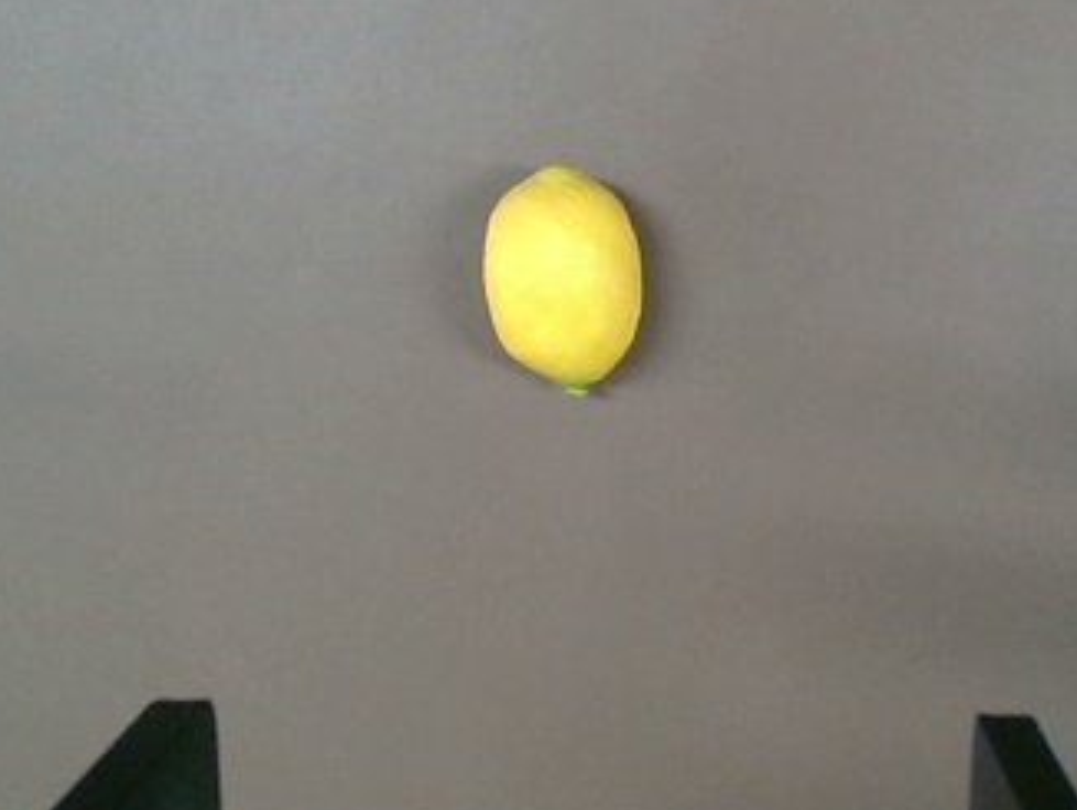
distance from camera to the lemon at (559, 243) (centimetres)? ~48.9 cm
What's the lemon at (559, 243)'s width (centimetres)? ~6.0 cm
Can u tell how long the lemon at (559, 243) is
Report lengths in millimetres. ~86 mm
